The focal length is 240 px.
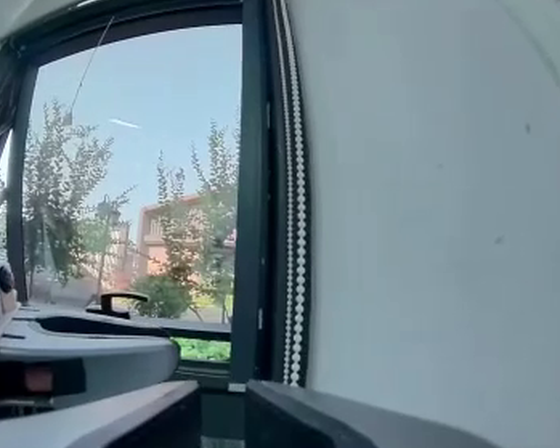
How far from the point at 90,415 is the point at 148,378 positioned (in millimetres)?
68

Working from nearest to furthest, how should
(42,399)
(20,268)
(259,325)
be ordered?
(42,399) < (259,325) < (20,268)

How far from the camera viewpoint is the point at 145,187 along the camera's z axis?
48.9cm

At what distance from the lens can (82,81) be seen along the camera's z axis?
485 mm

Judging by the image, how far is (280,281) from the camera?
0.801ft

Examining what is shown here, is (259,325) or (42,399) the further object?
(259,325)

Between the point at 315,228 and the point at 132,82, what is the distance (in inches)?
23.18

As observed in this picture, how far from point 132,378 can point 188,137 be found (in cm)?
51.1

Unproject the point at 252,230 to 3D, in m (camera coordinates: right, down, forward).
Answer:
(-0.032, 0.007, 0.290)

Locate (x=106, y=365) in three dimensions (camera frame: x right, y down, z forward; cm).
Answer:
(-8.3, 6.8, 8.5)

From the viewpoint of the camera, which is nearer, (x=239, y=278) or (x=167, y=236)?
(x=239, y=278)

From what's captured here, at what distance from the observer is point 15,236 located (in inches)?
16.44

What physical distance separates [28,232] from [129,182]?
0.347 m

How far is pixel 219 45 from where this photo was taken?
0.529 m

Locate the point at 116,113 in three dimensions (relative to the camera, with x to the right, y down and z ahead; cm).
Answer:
(-38.2, -28.8, 49.0)

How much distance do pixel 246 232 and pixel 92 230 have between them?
436mm

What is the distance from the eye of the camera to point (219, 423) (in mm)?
230

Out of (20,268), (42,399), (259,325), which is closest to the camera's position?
(42,399)

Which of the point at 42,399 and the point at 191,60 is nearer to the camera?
the point at 42,399

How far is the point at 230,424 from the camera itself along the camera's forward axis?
0.232m

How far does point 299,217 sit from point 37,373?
249 mm

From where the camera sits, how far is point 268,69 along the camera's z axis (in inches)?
14.30

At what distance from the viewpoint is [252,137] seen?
328 mm
